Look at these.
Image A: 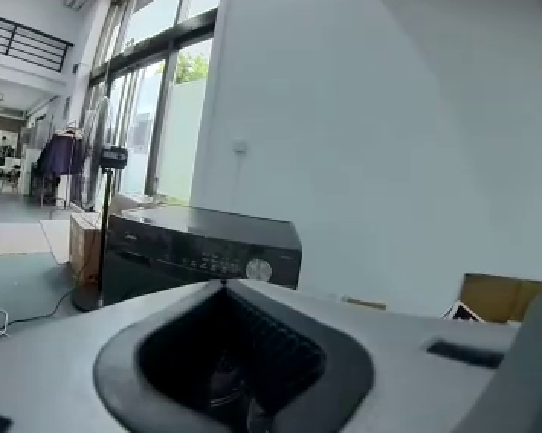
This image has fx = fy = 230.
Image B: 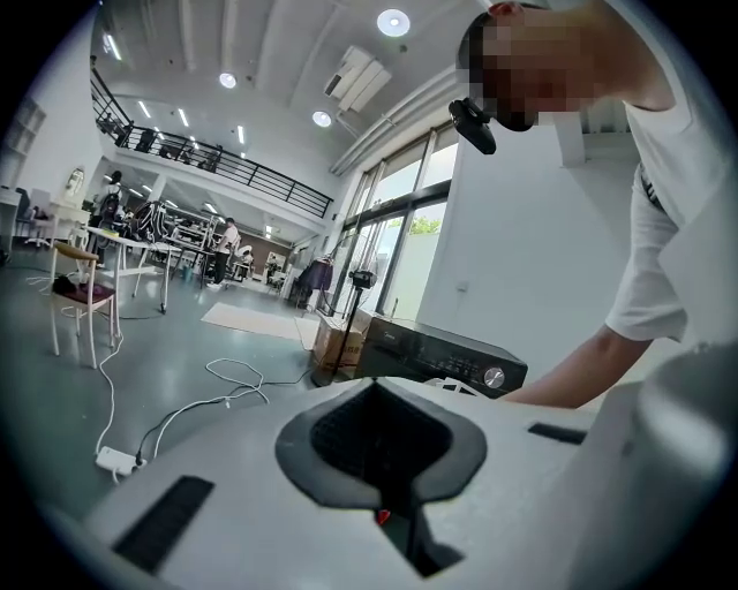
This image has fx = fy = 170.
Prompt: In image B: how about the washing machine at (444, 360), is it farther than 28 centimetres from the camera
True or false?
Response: True.

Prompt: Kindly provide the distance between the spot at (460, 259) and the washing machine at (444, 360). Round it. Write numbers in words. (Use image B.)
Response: One hundred nineteen centimetres.

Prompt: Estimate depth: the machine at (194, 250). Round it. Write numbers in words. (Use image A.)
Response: Sixty centimetres.

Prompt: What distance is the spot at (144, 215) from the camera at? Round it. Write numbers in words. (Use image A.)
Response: Seventy centimetres.

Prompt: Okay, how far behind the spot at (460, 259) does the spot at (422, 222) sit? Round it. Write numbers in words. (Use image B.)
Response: Ninety-nine centimetres.

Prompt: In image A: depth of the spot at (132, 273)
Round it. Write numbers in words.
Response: Sixty-three centimetres.

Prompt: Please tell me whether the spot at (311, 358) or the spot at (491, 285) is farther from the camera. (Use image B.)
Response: The spot at (311, 358).

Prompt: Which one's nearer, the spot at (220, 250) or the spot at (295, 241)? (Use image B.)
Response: The spot at (220, 250).

